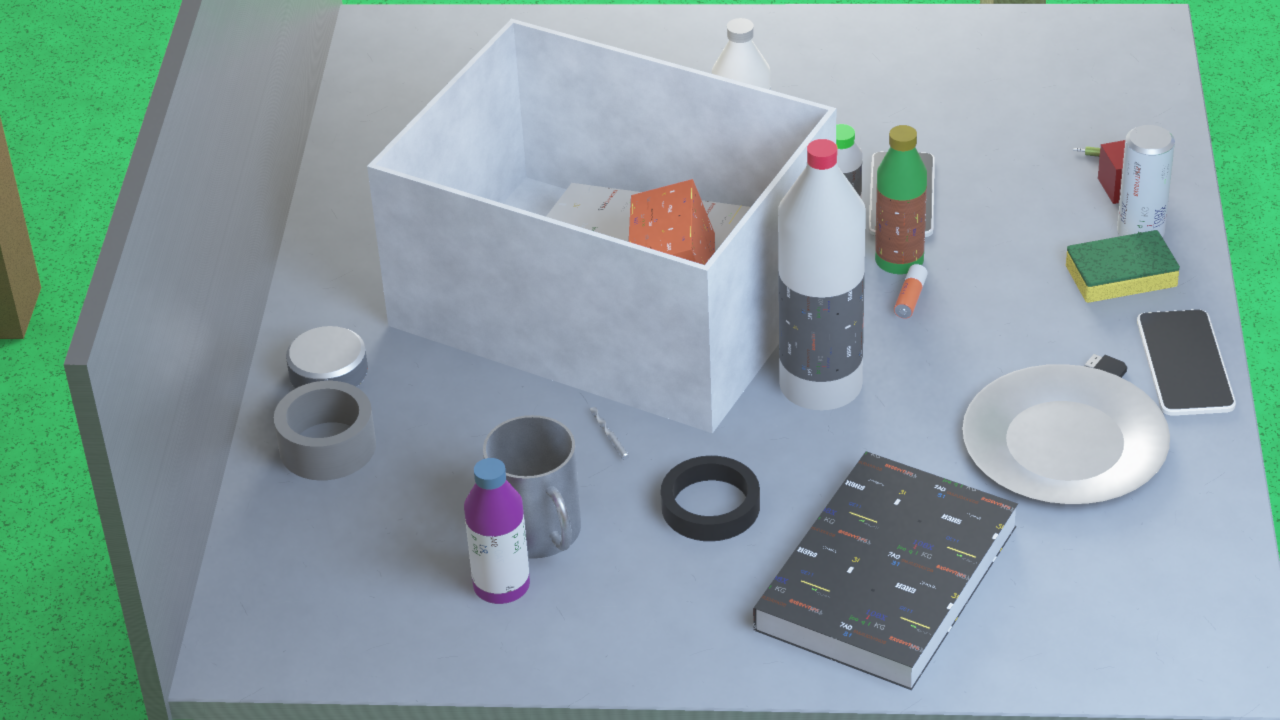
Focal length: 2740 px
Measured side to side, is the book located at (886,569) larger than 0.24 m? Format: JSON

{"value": false}

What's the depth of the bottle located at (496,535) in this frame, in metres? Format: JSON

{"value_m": 2.62}

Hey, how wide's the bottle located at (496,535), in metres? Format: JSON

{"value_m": 0.05}

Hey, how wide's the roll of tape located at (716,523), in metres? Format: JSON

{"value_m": 0.10}

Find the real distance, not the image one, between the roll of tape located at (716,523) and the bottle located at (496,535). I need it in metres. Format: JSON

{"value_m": 0.24}

